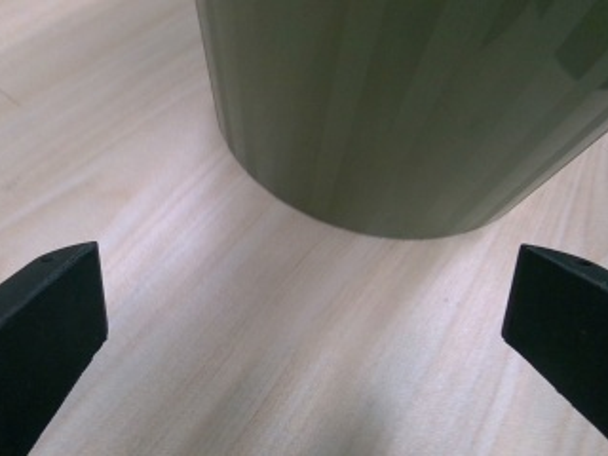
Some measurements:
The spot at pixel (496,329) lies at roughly 16.0 centimetres from the camera.
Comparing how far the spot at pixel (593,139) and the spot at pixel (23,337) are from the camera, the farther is the spot at pixel (593,139).
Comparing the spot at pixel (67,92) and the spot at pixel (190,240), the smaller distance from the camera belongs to the spot at pixel (190,240).
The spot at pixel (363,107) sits 11.8 centimetres from the camera.
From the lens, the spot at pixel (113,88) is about 20.1 centimetres away.
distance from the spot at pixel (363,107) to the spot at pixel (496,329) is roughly 10.0 centimetres
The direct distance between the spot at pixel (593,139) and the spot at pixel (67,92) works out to 22.1 centimetres.
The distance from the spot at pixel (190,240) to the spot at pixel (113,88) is 10.0 centimetres.
